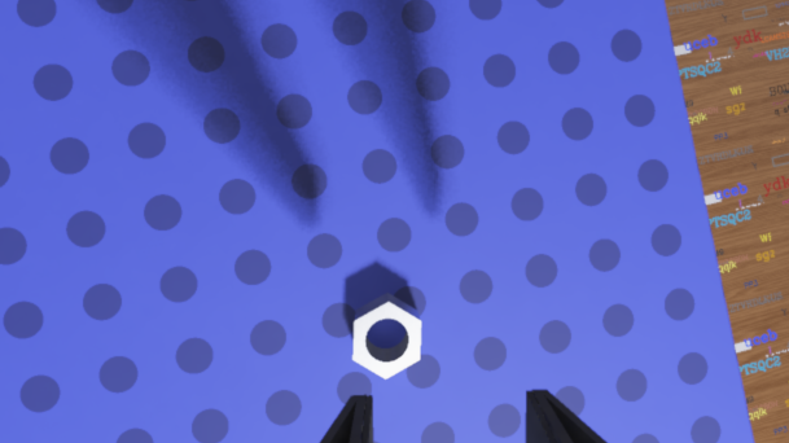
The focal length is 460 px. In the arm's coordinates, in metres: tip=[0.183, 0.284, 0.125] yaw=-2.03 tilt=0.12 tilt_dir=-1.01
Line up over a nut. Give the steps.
Nut: pixel (394, 354)
Going straight down, the gripper lands at: (423, 339)
Error right in the image ≈ -0.009 m
Error up in the image ≈ -0.001 m
Image right, in the arm's axes = (cos(yaw), sin(yaw)) = (cos(-2.03), sin(-2.03)) = (-0.443, -0.896)
Image up, in the arm's axes = (-sin(yaw), cos(yaw)) = (0.896, -0.443)
Move = error right · image right + error up · image up = -0.009 · (-0.443, -0.896) + (-0.001) · (0.896, -0.443) = (0.003, 0.009) m
Goal = tip + move = (0.183, 0.284) + (0.003, 0.009) = (0.186, 0.293) m
Length of the move = √(0.003² + 0.009²) = 0.009 m
Lined up already (within 0.02 m)? 0.009 < 0.02, so yes
